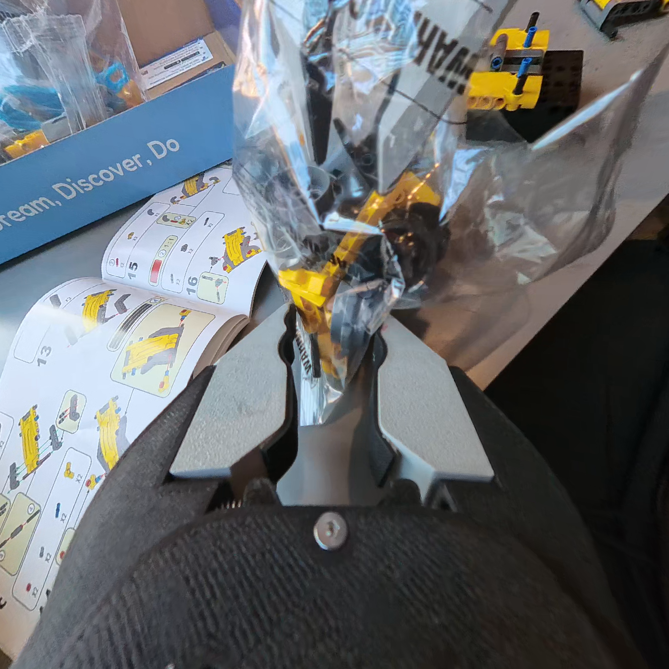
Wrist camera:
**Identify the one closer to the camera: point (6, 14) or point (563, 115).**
point (6, 14)

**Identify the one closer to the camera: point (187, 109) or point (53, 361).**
point (53, 361)

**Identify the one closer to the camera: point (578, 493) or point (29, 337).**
point (29, 337)

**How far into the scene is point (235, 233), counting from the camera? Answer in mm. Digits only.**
194

